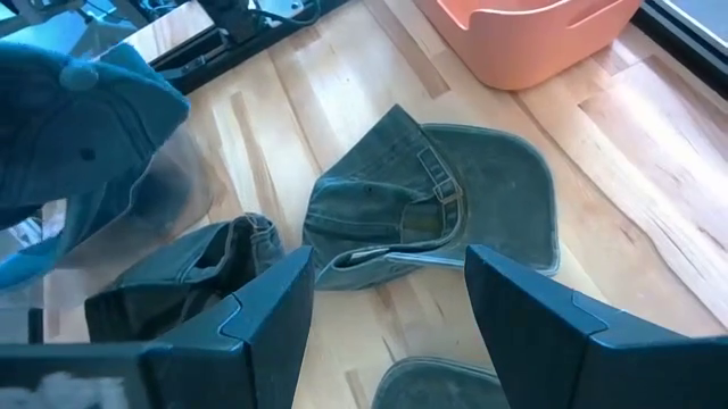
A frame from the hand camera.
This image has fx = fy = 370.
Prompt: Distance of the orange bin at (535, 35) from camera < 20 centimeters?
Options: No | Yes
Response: No

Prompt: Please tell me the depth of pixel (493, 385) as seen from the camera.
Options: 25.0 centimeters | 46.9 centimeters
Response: 25.0 centimeters

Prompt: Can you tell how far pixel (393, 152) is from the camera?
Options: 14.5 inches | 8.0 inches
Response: 14.5 inches

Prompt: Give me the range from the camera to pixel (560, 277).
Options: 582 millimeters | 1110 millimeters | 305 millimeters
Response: 305 millimeters

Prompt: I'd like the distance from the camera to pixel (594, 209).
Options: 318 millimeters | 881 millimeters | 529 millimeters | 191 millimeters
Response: 318 millimeters

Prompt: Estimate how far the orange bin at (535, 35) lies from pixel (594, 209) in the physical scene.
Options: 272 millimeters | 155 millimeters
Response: 155 millimeters

